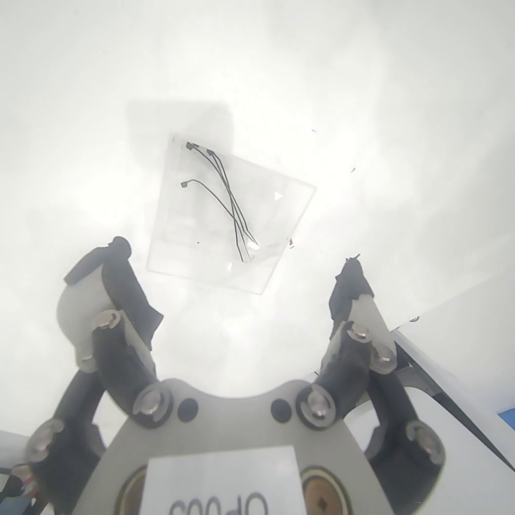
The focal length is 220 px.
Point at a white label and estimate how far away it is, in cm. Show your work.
Location: (252, 482)
Endpoints: (146, 480), (300, 480)
Size in pixels = 300 - 146 = 154 px
True size ≈ 3.3 cm
Distance = focal length * true size / size in pixels = 220 * 3.3 / 154 = 4.7 cm
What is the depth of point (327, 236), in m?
0.208
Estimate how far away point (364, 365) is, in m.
0.073
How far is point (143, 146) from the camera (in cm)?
15.5
